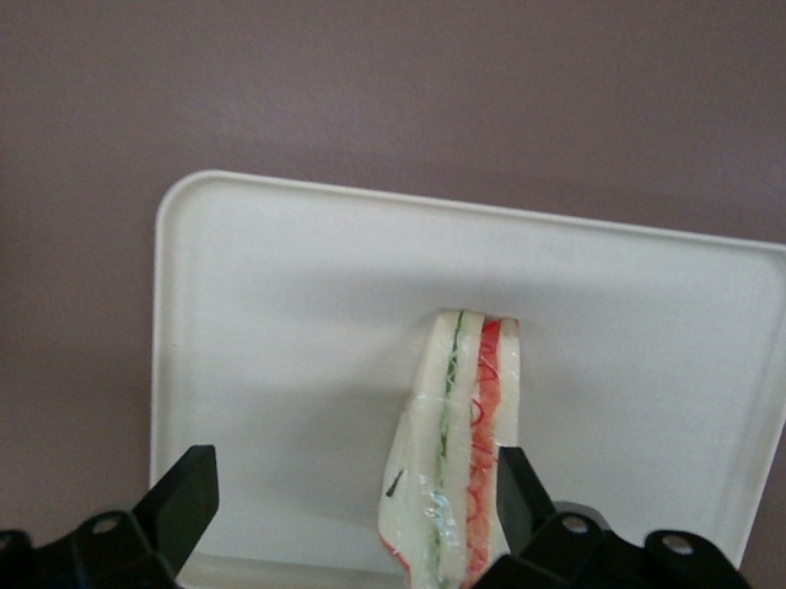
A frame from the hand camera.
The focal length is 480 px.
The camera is 27.4 cm above the work surface.
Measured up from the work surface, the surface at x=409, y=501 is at 6.2 cm.
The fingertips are 12.4 cm off the work surface.
